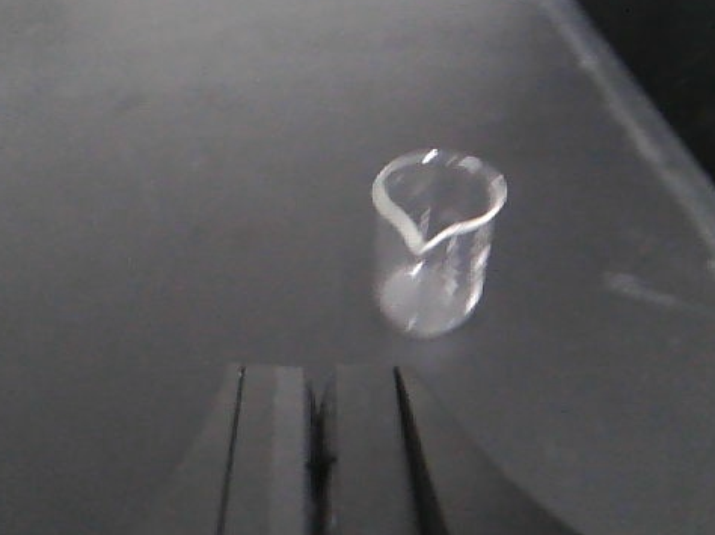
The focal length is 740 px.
So which is further, point 47,262 or point 551,131?
point 551,131

Camera-to-point 214,134 range? I need it in cm.
41.8 cm

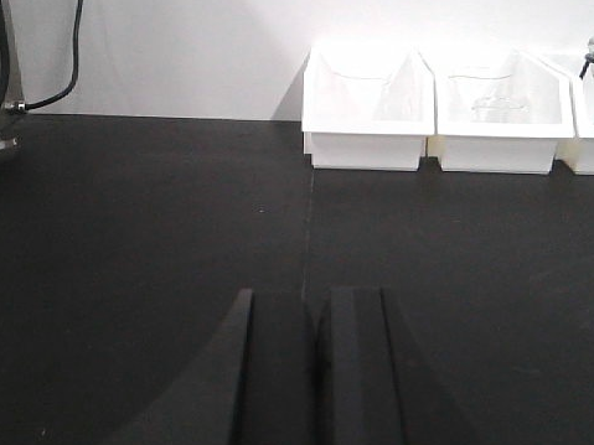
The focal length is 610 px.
So which is further, point 46,50 or point 280,171?
point 46,50

Camera-to-point 280,283 range? I need it in cm.
50.2 cm

